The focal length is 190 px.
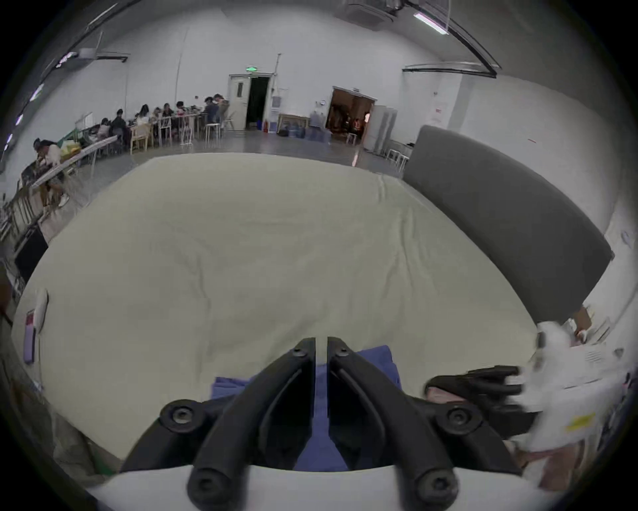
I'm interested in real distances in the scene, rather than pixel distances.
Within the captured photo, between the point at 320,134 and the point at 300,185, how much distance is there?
5831mm

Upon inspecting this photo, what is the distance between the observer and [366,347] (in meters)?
0.31

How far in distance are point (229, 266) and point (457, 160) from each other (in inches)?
50.34

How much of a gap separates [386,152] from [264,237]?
693.8cm

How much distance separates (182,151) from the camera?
111.58 inches

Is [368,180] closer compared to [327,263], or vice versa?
[327,263]

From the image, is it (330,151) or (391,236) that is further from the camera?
(330,151)

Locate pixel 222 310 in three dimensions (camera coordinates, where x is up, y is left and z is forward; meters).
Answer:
(-0.097, 0.172, 0.301)

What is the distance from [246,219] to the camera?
0.52 m

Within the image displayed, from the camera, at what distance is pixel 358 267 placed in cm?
46.3

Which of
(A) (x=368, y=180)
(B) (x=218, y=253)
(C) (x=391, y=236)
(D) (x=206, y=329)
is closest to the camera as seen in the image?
(D) (x=206, y=329)

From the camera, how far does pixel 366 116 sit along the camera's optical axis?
595.2 centimetres

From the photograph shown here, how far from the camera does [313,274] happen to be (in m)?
0.41

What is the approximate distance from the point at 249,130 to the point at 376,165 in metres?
4.55

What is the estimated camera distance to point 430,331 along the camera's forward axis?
1.160ft

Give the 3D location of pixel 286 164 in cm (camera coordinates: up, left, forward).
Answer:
(53.9, 19.2, 101.7)

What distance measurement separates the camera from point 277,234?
495mm

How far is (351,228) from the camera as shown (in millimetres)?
600

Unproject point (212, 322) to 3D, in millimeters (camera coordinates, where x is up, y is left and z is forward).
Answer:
(-114, 183, 279)

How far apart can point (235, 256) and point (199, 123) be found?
5.39m

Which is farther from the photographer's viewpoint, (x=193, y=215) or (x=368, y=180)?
(x=368, y=180)

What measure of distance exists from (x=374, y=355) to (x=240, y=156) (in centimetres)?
122.6

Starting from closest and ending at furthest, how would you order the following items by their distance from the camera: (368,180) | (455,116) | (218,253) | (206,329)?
(206,329) < (218,253) < (368,180) < (455,116)
